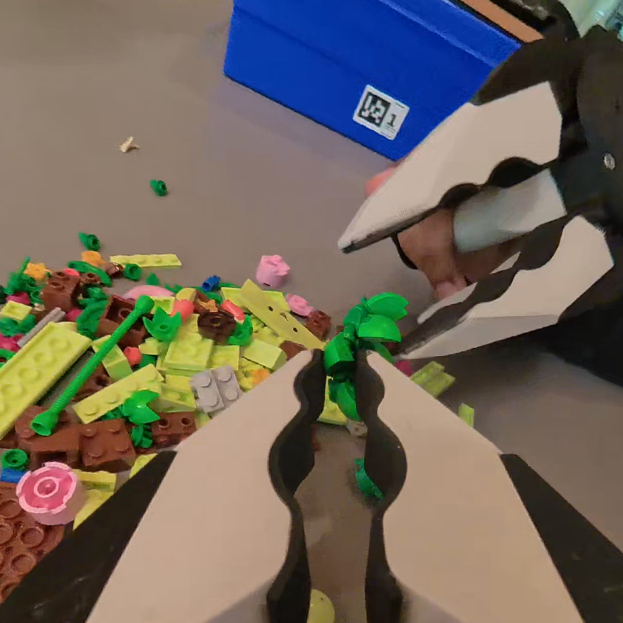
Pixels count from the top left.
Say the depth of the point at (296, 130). 46 cm
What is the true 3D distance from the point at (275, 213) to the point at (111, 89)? 14 cm
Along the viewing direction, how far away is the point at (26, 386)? 18 cm
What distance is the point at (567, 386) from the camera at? 33 cm
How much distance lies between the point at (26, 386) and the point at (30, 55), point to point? 28 cm
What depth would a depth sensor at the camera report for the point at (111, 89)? 38 cm
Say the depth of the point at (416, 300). 34 cm
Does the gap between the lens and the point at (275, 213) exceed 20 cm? yep
